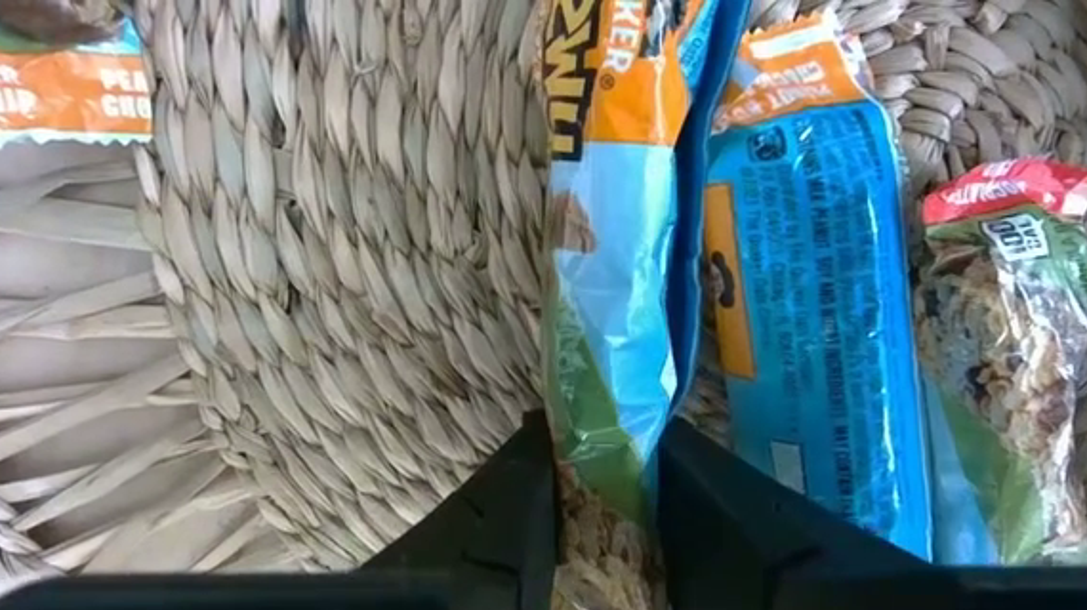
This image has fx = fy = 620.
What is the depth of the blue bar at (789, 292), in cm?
8.7
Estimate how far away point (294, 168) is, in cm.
9.8
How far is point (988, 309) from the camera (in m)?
0.09
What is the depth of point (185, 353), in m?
0.10
